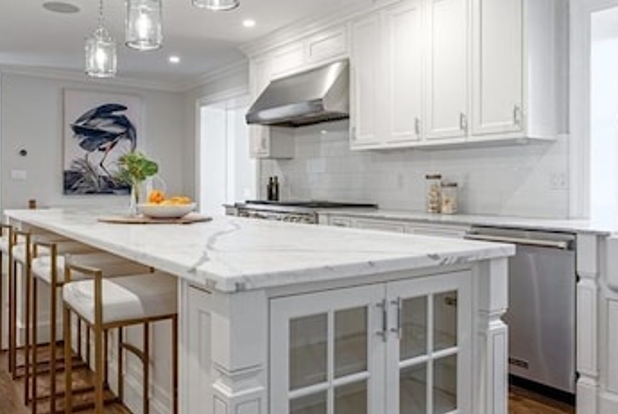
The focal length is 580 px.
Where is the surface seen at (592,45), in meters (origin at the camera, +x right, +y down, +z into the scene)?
(1.58, -0.90, 3.26)

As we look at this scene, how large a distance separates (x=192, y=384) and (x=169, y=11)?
378cm

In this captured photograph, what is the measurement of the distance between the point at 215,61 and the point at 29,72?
228 cm

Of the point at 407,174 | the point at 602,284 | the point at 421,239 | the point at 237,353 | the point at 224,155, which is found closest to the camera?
the point at 237,353

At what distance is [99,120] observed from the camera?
23.9ft

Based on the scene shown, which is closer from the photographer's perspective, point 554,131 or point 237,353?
point 237,353

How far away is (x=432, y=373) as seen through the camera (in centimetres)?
166

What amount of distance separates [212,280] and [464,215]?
2.72 metres

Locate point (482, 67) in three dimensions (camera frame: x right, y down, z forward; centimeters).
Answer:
(104, -84, 348)

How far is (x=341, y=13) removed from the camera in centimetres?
454

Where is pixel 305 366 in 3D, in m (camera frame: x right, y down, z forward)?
(-0.01, 0.38, 1.41)

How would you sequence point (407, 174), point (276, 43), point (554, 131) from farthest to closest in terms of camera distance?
1. point (276, 43)
2. point (407, 174)
3. point (554, 131)

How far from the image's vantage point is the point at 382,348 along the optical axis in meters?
1.53

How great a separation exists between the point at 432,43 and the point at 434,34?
0.19 ft

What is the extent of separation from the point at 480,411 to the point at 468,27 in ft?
8.25

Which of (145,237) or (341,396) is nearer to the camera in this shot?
(341,396)

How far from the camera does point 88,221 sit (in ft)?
8.65

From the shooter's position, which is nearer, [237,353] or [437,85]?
[237,353]

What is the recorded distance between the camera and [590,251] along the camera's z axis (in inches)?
104

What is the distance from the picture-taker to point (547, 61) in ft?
11.0

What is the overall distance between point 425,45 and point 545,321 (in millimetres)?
1939

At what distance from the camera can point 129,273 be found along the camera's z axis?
2659mm

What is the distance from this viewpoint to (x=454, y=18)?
3.64 meters
